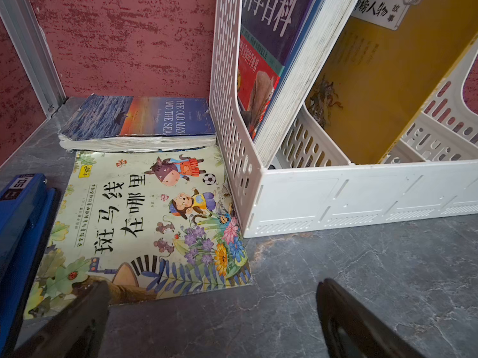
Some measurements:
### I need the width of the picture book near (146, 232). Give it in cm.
That'd be about 18.4 cm.

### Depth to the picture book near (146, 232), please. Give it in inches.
8.6 in, roughly.

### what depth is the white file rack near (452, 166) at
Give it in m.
Looks like 0.200 m.

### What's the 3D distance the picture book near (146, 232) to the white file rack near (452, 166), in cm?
roughly 29.9 cm

